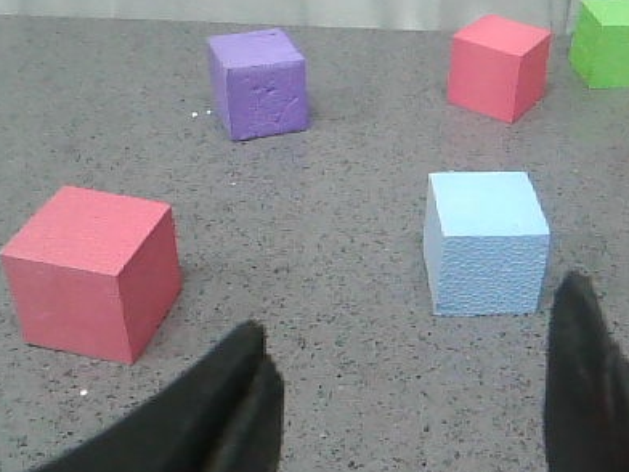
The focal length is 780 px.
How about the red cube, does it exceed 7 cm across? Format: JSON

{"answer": true}

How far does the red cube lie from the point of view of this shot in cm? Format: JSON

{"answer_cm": 36.7}

